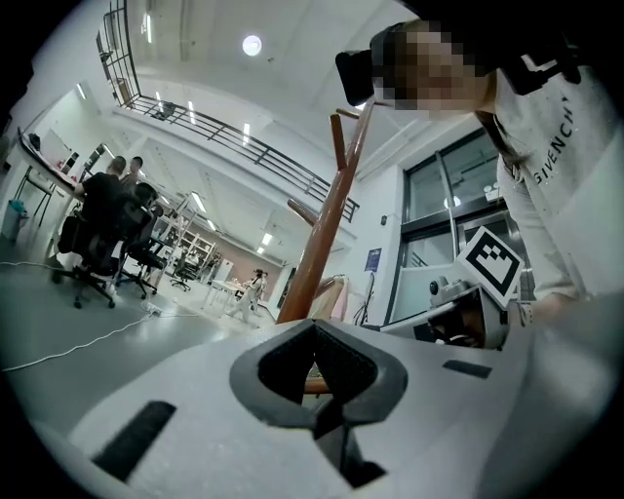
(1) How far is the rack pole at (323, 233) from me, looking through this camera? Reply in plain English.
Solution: The depth of the rack pole at (323, 233) is 0.6 feet.
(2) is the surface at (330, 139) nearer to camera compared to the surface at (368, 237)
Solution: no
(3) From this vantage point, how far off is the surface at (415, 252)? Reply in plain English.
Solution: In camera coordinates, the surface at (415, 252) has a depth of 7.4 feet.
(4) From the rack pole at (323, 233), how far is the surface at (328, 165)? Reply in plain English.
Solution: As the crow flies, the rack pole at (323, 233) to the surface at (328, 165) is 14.6 feet.
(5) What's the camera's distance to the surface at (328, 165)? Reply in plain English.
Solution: The surface at (328, 165) appears at a camera distance of 12.9 feet.
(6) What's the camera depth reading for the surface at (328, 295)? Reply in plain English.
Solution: From the viewpoint of this photo, the surface at (328, 295) is 7.3 feet away.
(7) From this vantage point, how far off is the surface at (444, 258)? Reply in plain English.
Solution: From where the picture was taken, the surface at (444, 258) is about 5.7 feet away.
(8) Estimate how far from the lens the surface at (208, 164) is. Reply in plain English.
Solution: The scene depth at the surface at (208, 164) is 7.5 feet.
